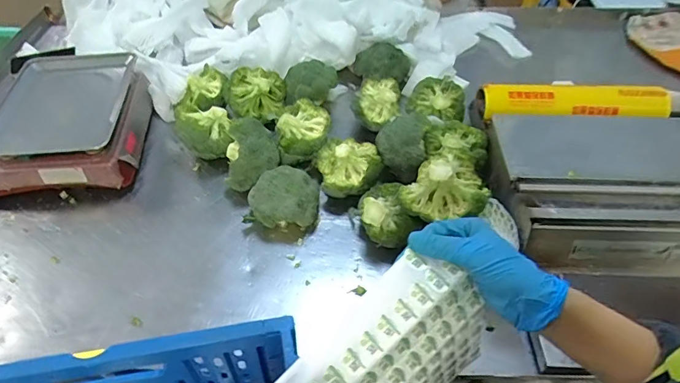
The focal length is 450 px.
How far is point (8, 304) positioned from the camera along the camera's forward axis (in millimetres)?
729

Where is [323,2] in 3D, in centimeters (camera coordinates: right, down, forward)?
(-4.2, -47.3, 112.6)

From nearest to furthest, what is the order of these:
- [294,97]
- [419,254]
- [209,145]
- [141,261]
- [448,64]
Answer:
[419,254], [141,261], [209,145], [294,97], [448,64]

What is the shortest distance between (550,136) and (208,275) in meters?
0.663

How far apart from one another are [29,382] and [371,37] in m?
0.994

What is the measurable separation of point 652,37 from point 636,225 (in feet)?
3.242

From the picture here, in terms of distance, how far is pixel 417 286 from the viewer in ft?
1.347

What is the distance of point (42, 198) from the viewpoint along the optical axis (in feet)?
2.936

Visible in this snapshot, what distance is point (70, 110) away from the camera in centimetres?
90.3

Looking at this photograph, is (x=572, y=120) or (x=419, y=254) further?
(x=572, y=120)

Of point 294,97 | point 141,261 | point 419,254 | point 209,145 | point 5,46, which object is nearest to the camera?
point 419,254

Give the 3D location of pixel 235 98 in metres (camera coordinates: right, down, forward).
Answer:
(-0.227, -0.203, 0.985)

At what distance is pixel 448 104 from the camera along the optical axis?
985mm

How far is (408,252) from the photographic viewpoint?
0.424 m

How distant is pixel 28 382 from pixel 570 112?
96.7 cm

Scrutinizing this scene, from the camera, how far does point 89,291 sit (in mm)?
748

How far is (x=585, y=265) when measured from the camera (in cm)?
72.3

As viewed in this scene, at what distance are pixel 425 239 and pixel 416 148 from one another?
1.441ft

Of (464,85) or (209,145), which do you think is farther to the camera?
(464,85)

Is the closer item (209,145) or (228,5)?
(209,145)

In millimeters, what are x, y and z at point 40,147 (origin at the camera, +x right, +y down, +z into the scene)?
(-551, -82, 829)

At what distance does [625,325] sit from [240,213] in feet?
2.059

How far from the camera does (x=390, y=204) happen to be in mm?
749
